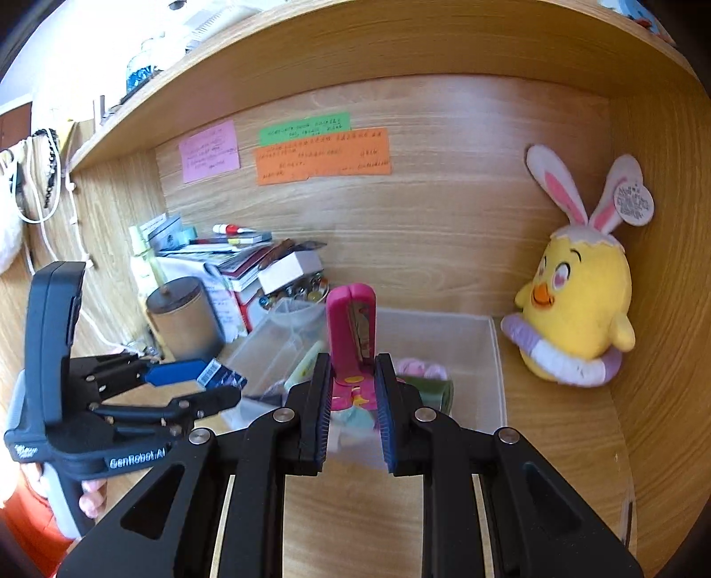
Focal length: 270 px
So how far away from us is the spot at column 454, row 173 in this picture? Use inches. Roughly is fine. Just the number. 12
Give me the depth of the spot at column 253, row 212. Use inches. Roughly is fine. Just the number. 17
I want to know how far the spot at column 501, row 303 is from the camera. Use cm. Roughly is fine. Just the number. 37
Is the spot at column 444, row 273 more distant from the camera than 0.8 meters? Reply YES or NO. NO
